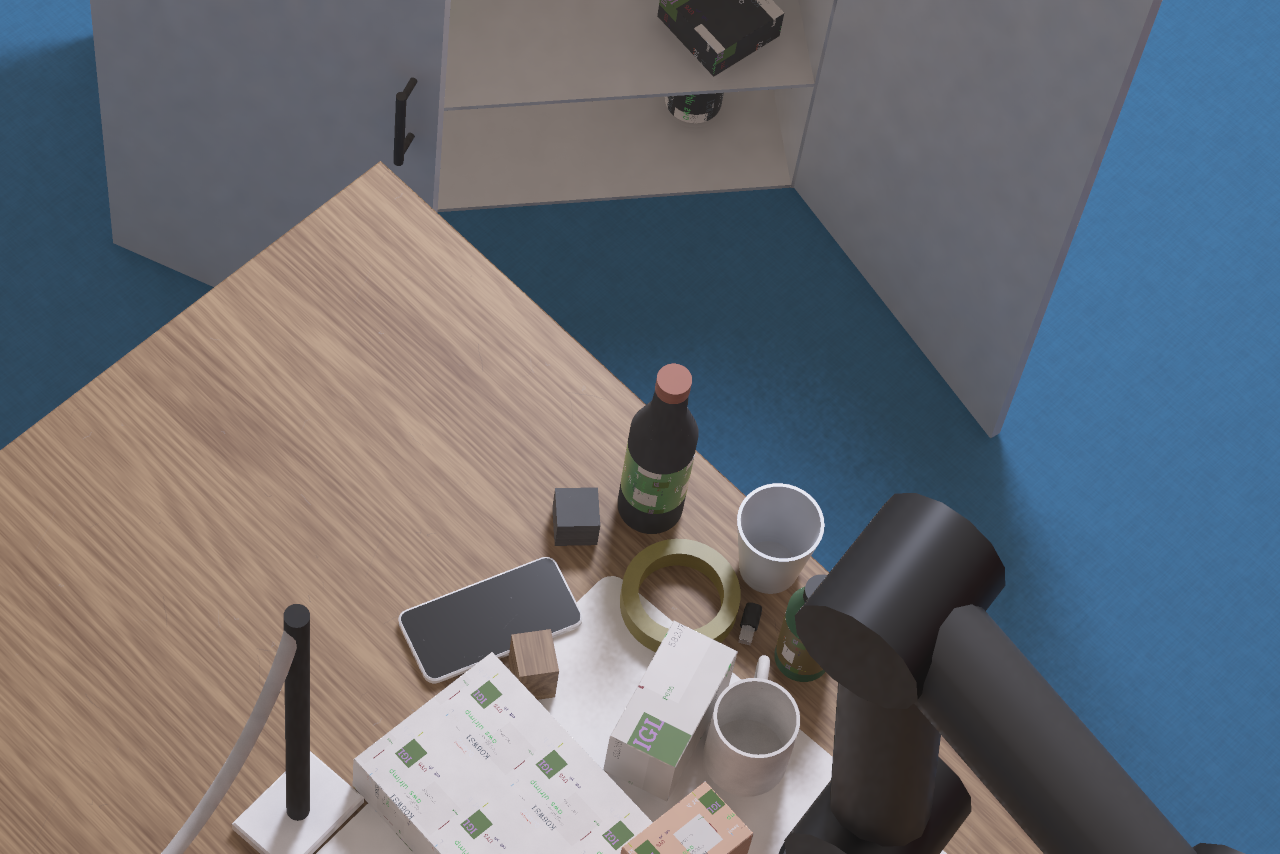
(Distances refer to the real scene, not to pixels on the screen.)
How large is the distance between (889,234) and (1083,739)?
5.330ft

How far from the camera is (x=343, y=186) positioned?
365.5cm

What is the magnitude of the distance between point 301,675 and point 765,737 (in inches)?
20.07

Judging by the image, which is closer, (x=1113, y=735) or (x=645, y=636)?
(x=645, y=636)

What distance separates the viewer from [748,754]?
111.85 inches

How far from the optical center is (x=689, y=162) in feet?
13.484

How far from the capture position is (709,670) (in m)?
2.887

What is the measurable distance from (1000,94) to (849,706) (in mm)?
1194

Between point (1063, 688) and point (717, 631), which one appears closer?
point (717, 631)

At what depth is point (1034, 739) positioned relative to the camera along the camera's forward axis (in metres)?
2.365

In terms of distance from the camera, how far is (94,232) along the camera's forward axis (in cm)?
399.7

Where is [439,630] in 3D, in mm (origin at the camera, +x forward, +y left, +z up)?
(2956, 176, -179)

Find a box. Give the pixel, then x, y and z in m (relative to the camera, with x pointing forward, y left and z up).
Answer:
(669, 711), at (2.865, -0.025, -0.242)

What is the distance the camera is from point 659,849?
271.9 cm

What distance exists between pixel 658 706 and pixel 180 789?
415 mm

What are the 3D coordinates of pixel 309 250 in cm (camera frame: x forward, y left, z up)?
(314.5, 30.9, 16.5)

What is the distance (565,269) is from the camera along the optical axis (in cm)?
402.9

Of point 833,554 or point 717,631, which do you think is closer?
point 717,631
